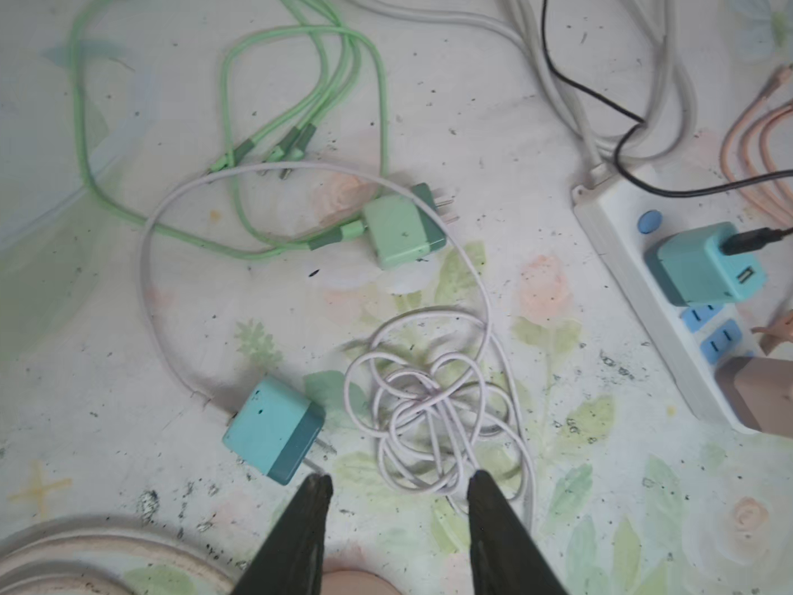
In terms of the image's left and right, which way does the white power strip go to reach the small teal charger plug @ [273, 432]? left
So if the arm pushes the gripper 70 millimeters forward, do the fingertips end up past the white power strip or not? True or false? false
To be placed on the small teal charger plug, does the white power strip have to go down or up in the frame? down
